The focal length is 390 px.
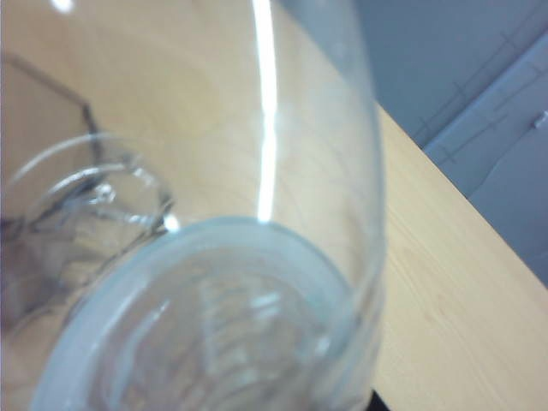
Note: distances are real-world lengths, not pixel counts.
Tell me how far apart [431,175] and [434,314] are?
213mm

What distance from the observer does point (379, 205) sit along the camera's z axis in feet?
1.28

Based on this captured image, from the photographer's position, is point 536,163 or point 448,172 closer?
point 536,163

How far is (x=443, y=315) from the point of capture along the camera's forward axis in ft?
1.11

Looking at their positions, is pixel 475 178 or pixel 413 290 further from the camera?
pixel 475 178

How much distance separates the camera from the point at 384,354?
11.00 inches

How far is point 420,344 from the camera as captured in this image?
30.4cm

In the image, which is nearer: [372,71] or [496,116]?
[496,116]

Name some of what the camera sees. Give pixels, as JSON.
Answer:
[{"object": "bottle", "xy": [215, 258]}]

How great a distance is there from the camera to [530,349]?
1.233 ft

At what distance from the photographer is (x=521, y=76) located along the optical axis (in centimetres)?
135.1

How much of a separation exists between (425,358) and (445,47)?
1.46 meters

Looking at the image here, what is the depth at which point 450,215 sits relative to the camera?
0.45 meters

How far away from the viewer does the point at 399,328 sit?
30.3 centimetres

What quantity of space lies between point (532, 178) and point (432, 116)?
1.402 feet

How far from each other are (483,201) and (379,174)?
1314 millimetres

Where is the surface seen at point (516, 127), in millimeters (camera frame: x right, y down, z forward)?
(851, -276, 1400)

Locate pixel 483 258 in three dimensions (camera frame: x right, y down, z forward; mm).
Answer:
(225, 59, 431)
